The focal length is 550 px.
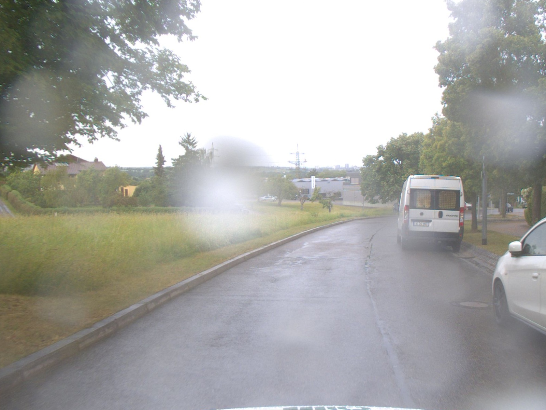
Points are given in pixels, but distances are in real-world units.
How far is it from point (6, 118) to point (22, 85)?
0.72 m

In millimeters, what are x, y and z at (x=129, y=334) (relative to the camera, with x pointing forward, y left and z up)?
(6654, 1700, -1467)

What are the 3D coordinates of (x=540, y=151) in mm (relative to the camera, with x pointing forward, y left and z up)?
(14508, -7203, 1380)

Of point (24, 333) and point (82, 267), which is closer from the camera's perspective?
point (24, 333)

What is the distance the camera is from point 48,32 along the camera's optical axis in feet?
20.2

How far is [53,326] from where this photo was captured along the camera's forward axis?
6.26 m

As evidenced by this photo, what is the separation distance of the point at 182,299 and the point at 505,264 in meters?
4.89

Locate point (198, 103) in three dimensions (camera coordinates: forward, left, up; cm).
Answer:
(975, 131, 170)

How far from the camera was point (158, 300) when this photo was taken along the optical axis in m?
8.22

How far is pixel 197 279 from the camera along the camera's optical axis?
1020 centimetres

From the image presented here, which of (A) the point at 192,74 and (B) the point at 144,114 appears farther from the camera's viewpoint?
(A) the point at 192,74

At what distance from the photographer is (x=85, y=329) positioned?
6277 millimetres

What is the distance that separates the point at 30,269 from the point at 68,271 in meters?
1.35

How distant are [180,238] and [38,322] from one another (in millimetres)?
8311

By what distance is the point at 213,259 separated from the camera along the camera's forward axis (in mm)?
13227

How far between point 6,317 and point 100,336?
1.13 meters

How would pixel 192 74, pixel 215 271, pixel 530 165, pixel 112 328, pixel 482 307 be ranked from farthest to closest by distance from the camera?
pixel 530 165 > pixel 215 271 > pixel 192 74 > pixel 482 307 > pixel 112 328

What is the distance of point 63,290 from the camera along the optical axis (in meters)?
8.17

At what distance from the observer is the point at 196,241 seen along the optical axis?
14.9 metres

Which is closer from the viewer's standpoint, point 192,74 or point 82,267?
point 82,267

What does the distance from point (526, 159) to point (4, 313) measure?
11.1 m

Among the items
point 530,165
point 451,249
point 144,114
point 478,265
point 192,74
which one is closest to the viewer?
point 144,114

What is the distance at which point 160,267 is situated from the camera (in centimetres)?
1159
